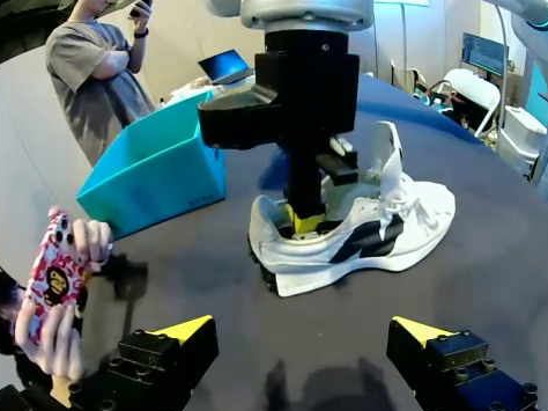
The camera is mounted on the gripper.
Input: Farther one, the spot at <246, 409> or the spot at <259, 64>? Answer in a sentence.
Output: Between the spot at <246, 409> and the spot at <259, 64>, the more distant from the lens is the spot at <246, 409>.
Input: Given 4.6 in, is the spot at <451, 317> nearer the camera than that?
Output: no
Input: What's the z-distance of the spot at <195, 409> from the camera? Answer in inches. Tell me briefly.
Output: The depth of the spot at <195, 409> is 8.0 in.
Input: distance camera the spot at <481, 328>
Answer in inches. Answer in a sentence.
Output: From the viewpoint of this photo, the spot at <481, 328> is 7.2 in away.
Input: Which one is farther, camera-wise: the spot at <186, 336> or the spot at <287, 230>? Answer in a sentence.
Output: Between the spot at <287, 230> and the spot at <186, 336>, the one that lies farther from the camera is the spot at <287, 230>.
Input: Quick check: how far is the spot at <186, 336> from the spot at <481, 328>? Answer in inches. Answer in a sentence.
Output: The direct distance between the spot at <186, 336> and the spot at <481, 328> works out to 12.3 in.
